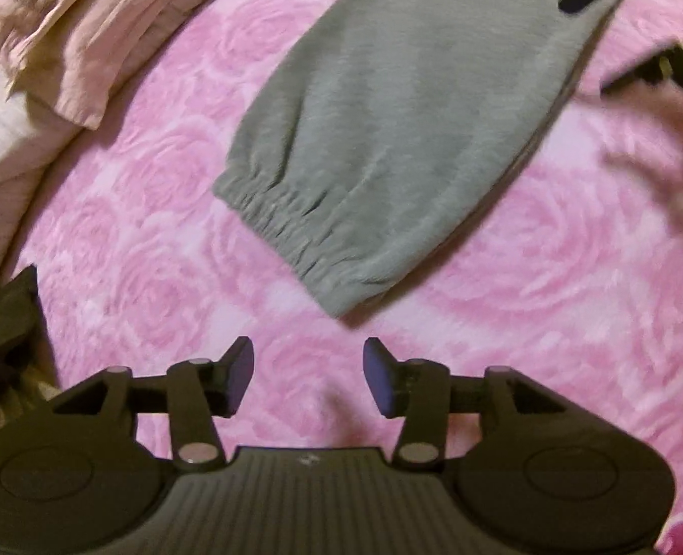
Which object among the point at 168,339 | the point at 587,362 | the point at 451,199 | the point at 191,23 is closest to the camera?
the point at 587,362

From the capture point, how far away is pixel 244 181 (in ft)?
0.88

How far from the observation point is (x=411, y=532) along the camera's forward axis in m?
0.05

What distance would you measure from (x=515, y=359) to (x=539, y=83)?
19.1 centimetres

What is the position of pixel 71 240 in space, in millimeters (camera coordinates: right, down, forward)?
(-321, -43, 369)

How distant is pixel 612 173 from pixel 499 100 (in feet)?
0.31

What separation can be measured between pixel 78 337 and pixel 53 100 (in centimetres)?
28.5

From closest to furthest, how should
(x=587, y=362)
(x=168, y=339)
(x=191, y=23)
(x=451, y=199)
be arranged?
(x=587, y=362)
(x=451, y=199)
(x=168, y=339)
(x=191, y=23)

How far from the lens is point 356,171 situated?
0.822ft

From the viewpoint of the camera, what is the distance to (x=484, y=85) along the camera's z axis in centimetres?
23.4

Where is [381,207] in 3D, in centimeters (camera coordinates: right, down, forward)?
(2.6, -4.5, 23.9)

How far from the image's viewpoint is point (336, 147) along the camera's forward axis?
0.26 metres

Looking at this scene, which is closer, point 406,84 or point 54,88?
point 406,84

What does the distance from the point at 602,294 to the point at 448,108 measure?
160 mm

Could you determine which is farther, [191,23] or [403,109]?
[191,23]

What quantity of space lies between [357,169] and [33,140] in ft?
1.37

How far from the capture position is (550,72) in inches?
8.58

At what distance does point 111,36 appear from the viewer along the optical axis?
31.5 centimetres

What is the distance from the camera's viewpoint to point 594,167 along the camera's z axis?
201mm

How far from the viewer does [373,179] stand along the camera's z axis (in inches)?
9.63

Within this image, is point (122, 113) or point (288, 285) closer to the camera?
point (288, 285)

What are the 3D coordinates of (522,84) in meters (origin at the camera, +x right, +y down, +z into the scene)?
(0.133, -0.136, 0.224)

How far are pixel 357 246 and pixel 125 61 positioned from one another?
39.4 centimetres
